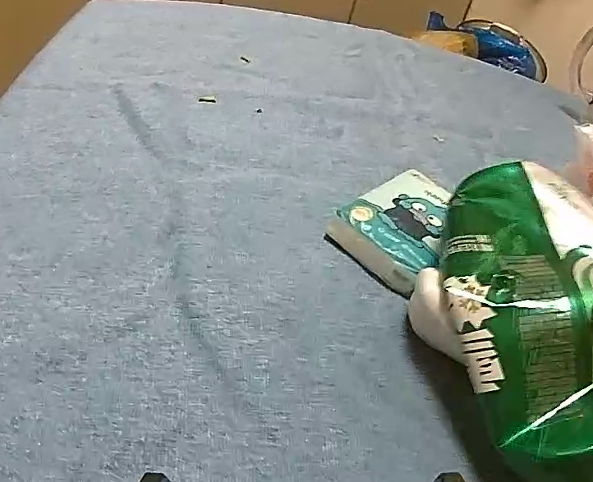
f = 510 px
> What's the depth to the spot at pixel (x=408, y=237)? Use a full sentence.
The image puts the spot at pixel (x=408, y=237) at a depth of 0.239 m.
> Depth reading at the spot at pixel (x=407, y=378)? Use a full sentence.
The camera is separated from the spot at pixel (x=407, y=378) by 0.203 m.
> What is the distance between the camera and the spot at pixel (x=440, y=279)? Use a full sentence.
The spot at pixel (x=440, y=279) appears at a camera distance of 0.199 m.
